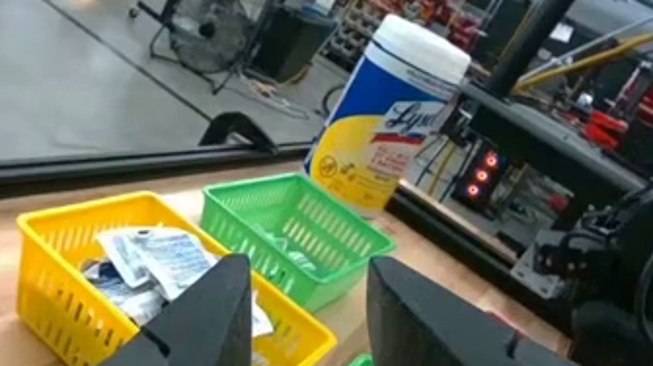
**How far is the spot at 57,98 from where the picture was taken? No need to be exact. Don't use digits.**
two hundred fifty-five centimetres

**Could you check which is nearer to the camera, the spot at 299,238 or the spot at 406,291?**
the spot at 406,291

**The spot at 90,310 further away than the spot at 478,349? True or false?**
true

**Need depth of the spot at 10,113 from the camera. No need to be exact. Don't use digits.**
two hundred twenty-six centimetres

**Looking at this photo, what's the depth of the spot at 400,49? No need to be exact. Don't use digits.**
sixty-nine centimetres

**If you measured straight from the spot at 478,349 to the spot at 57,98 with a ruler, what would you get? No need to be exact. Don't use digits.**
two hundred seventy-six centimetres

